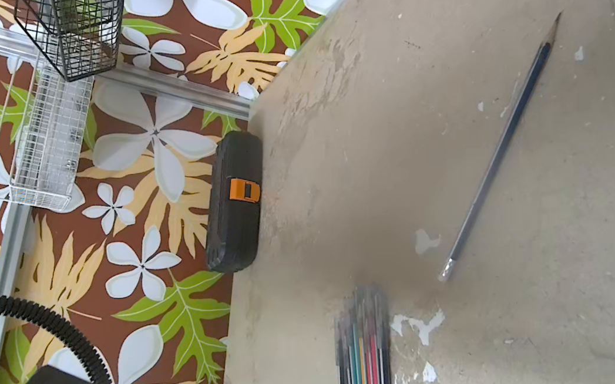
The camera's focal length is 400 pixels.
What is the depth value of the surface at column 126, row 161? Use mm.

approx. 827 millimetres

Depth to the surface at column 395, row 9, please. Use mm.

approx. 436 millimetres

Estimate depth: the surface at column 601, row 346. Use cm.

approx. 21.3 centimetres

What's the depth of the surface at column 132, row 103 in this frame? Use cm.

approx. 85.3 centimetres

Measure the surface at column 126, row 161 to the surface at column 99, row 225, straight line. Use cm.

approx. 13.6 centimetres

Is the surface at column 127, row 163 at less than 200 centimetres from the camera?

yes

